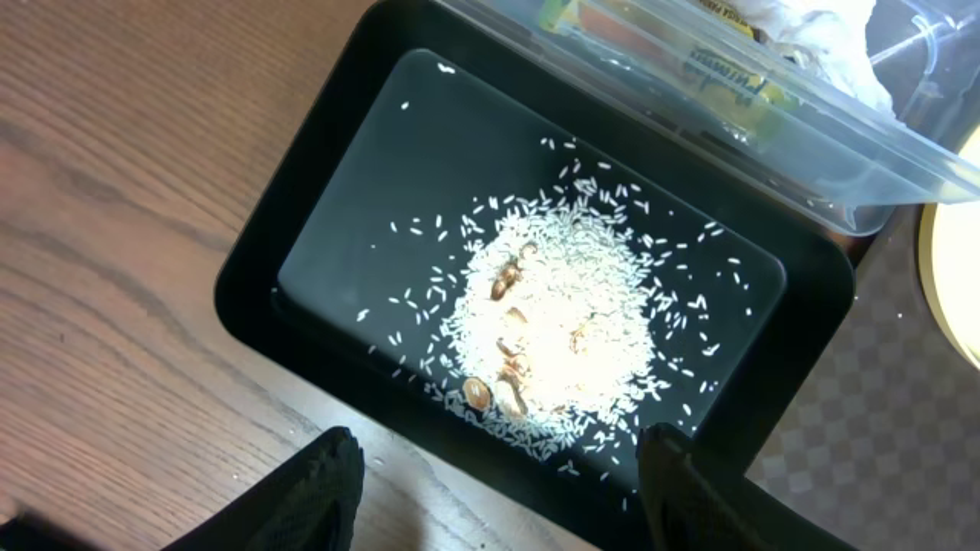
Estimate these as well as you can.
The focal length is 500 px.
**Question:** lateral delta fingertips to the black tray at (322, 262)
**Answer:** Left 95 millimetres.

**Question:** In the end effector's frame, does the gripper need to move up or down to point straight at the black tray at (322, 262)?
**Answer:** Down.

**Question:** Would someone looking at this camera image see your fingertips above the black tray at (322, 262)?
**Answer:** No.

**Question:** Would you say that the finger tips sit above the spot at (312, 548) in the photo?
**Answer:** Yes.

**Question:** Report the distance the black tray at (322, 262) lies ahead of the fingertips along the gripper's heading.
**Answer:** 180 millimetres.

